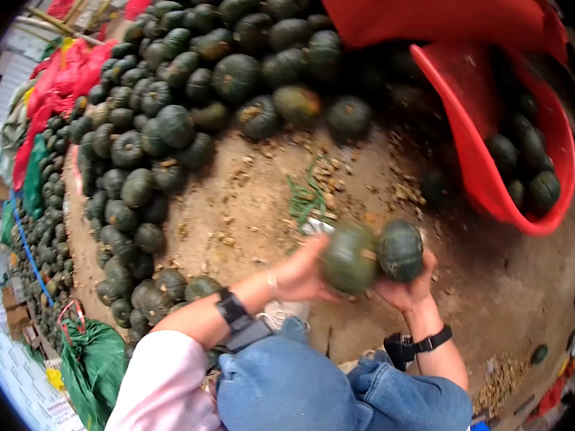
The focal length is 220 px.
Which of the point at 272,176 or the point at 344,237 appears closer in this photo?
the point at 344,237

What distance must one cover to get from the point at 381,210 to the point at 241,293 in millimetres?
361

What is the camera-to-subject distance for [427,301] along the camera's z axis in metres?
0.27

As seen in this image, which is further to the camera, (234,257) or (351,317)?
(234,257)

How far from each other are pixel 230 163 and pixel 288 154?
0.518 ft

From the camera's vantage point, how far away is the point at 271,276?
0.32 m

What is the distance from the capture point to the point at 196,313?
0.27 meters

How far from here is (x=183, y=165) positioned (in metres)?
0.52

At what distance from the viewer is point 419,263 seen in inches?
8.88

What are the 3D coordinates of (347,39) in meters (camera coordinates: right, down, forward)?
(0.110, -0.329, 0.305)

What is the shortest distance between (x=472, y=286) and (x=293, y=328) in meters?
0.49

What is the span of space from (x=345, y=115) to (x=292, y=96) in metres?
0.12

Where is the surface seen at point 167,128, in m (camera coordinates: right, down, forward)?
(-0.273, -0.194, 0.420)

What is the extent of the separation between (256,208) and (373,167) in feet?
0.99

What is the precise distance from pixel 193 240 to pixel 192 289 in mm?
138

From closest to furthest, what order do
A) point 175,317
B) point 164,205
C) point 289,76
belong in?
point 175,317, point 289,76, point 164,205

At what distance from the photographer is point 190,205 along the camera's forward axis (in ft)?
1.91

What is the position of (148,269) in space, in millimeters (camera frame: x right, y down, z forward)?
(-445, 173, 589)

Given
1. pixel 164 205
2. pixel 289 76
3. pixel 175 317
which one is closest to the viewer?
pixel 175 317

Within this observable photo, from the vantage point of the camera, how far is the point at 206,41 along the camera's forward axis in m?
0.40

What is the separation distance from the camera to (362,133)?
463 mm

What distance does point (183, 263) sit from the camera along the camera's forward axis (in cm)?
58.9

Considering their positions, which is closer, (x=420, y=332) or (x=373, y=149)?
(x=420, y=332)
